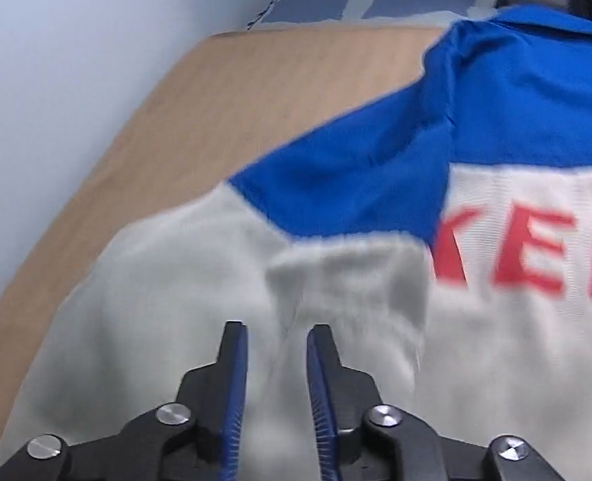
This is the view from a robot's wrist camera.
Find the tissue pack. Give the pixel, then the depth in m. I can't see the tissue pack here.
